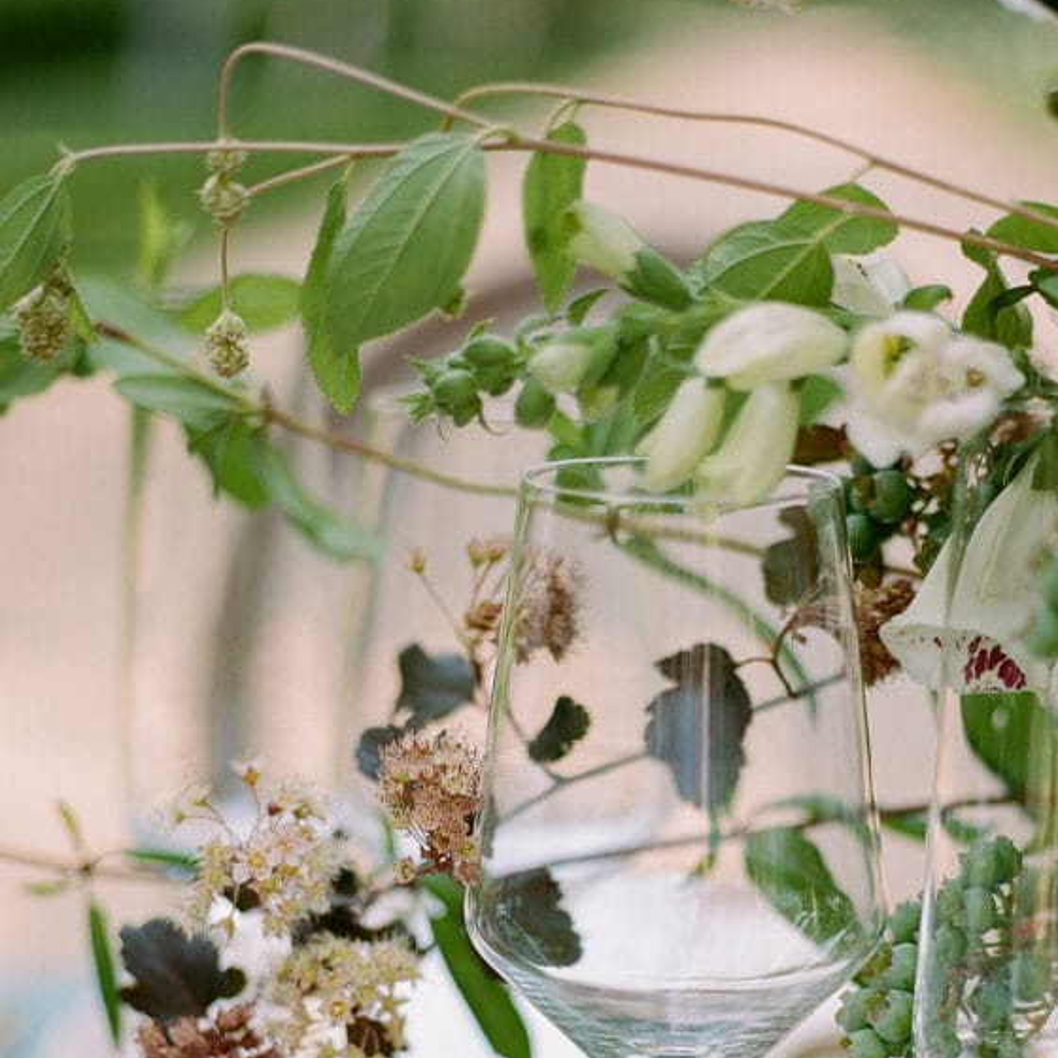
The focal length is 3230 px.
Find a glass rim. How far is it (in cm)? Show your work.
Location: (675, 495)
Opposite edges: (520, 480), (841, 492)
Size in the image = sqrt((841 - 520)^2 + (492 - 480)^2) = 321 px
Real size ≈ 6.2 cm
Distance = focal length * real size / size in the image = 3230 * 6.2 / 321 = 62.4 cm
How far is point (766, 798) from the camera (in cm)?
62.5
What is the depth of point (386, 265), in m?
0.628
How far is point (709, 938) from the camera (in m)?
0.637
